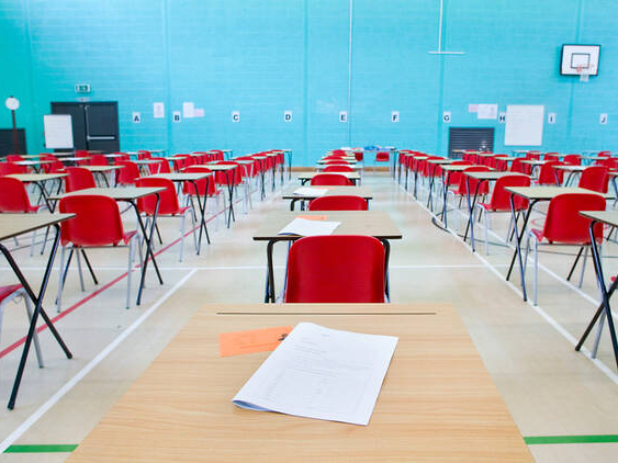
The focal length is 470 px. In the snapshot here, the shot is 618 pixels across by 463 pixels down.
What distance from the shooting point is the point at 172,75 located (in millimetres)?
14024

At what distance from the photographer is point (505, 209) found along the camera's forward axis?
509 centimetres

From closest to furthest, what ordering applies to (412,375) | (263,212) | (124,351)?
(412,375) → (124,351) → (263,212)

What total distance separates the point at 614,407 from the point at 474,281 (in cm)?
196

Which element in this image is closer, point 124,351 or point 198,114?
point 124,351

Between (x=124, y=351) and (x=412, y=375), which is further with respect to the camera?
(x=124, y=351)

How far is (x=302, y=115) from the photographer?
1427 cm

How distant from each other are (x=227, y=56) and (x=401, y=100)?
534 centimetres

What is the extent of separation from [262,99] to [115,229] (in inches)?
452

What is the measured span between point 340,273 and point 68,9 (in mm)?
15385

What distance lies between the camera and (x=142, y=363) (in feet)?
8.62

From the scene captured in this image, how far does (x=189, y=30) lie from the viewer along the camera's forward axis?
544 inches

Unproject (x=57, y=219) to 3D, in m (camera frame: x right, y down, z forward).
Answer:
(-1.36, -0.06, 2.50)

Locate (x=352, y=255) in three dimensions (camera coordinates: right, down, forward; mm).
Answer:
(181, 98, 1963)

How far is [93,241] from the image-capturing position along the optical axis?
11.4 feet

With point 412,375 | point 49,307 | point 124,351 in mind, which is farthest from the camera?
point 49,307

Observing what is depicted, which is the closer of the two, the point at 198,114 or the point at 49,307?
the point at 49,307

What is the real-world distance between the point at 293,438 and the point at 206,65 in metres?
14.6

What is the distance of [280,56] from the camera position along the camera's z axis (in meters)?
13.9

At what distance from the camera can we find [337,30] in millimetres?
13850

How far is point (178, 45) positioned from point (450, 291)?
12686mm

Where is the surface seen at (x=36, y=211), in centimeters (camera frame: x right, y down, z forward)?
(-292, -22, 495)

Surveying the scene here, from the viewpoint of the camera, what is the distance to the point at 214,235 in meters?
6.05
